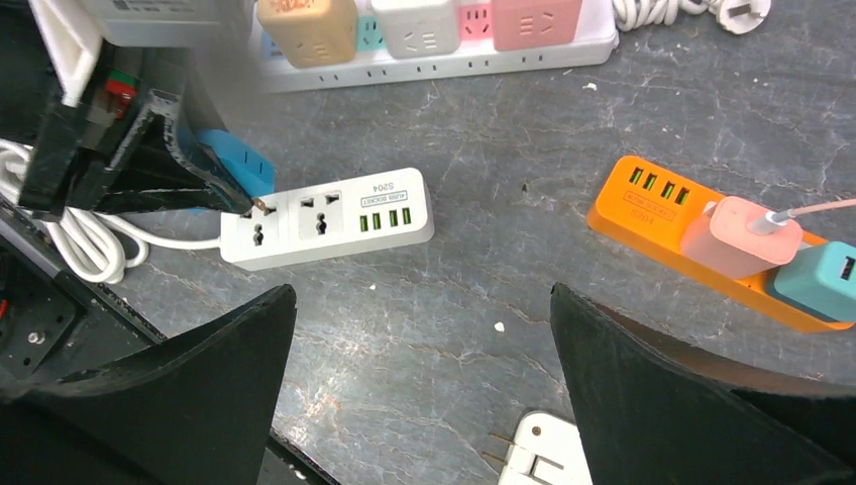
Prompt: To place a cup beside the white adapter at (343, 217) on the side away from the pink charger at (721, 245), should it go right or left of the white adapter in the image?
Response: Left

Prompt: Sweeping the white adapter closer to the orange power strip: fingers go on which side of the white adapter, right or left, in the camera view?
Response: Left

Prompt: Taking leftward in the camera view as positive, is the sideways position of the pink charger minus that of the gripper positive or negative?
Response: Negative

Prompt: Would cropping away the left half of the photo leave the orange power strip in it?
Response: Yes

